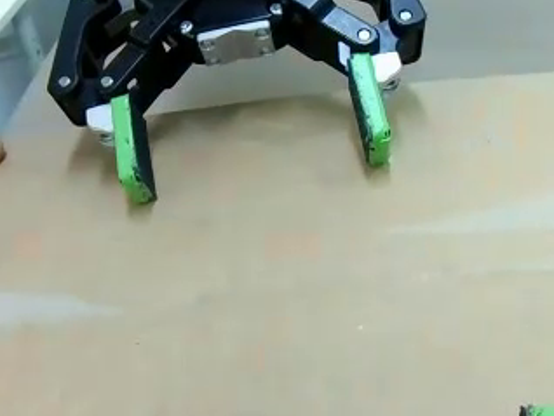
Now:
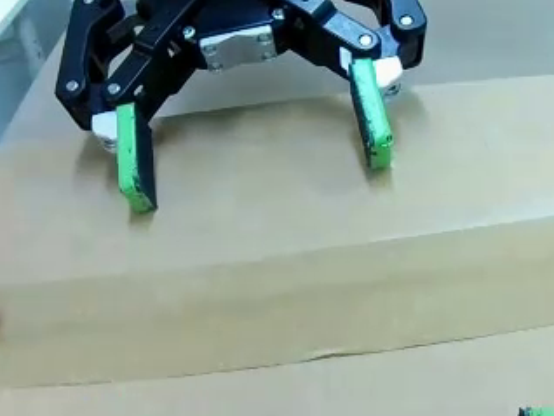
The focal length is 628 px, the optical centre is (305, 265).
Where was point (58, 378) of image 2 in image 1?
[53, 375]
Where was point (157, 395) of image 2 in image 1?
[155, 392]
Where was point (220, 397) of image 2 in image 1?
[216, 395]
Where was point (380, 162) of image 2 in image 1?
[378, 158]
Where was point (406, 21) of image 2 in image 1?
[405, 16]
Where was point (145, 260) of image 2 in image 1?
[141, 256]
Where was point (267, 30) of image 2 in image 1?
[265, 25]
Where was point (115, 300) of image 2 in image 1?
[111, 296]
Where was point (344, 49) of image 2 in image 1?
[342, 44]
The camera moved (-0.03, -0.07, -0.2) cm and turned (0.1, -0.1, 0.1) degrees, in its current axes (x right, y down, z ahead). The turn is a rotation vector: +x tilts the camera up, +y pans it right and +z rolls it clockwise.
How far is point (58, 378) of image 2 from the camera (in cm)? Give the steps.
Same point in image 1: (53, 375)
Lens distortion: too large to triangulate
Depth ≈ 17.6 cm
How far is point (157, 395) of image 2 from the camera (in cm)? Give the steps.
Same point in image 1: (155, 392)
Lens distortion: too large to triangulate
Depth ≈ 16.9 cm
